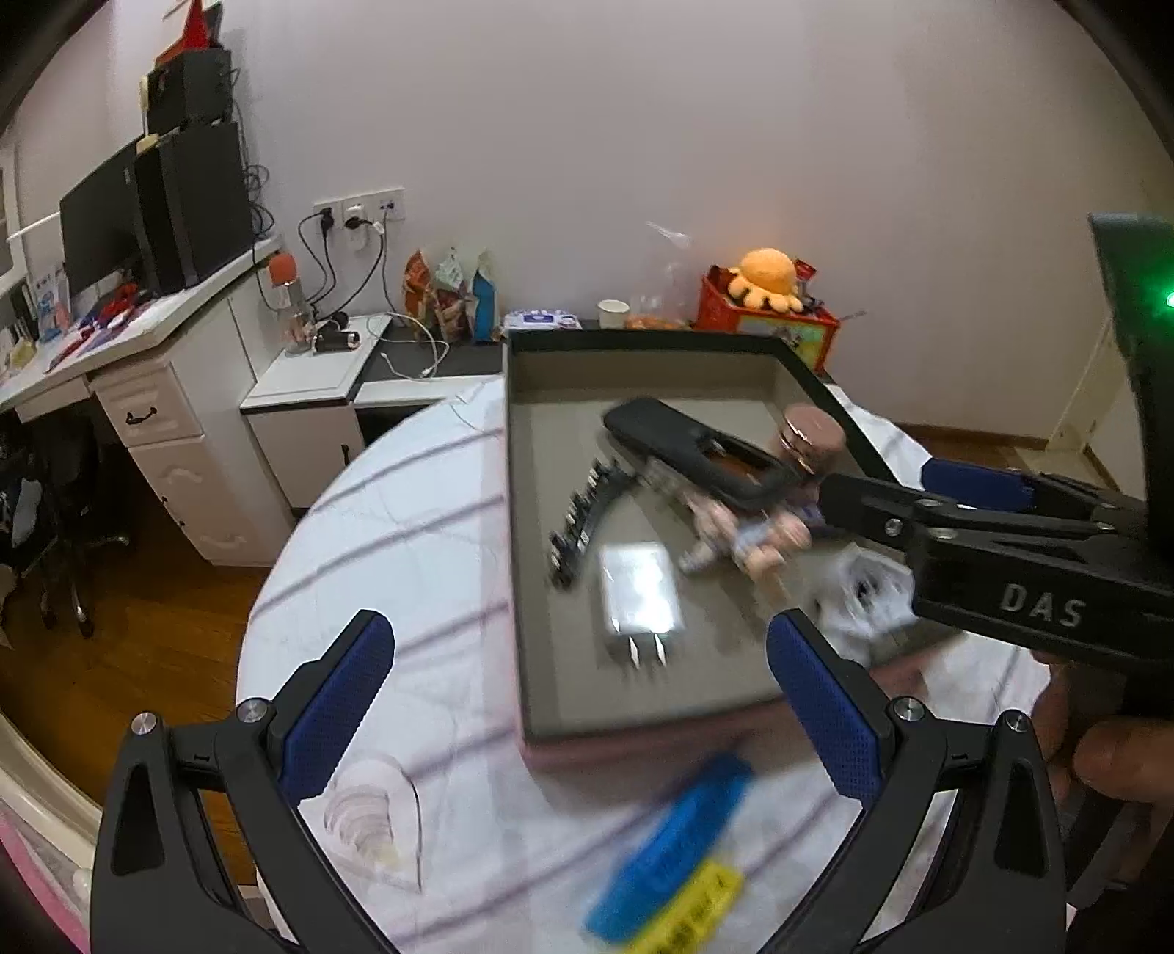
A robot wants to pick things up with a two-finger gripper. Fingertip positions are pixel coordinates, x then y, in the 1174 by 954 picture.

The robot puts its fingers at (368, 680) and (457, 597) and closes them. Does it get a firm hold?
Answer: No

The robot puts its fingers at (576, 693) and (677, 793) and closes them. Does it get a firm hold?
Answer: Yes

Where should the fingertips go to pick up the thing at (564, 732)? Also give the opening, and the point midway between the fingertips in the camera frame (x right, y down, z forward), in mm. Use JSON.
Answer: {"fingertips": [[507, 775], [571, 706]], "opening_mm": 40, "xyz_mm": [-15, 102, 158]}

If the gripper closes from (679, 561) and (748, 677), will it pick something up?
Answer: No

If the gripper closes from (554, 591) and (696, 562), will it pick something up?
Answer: No

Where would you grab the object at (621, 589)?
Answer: [[580, 611], [690, 607]]

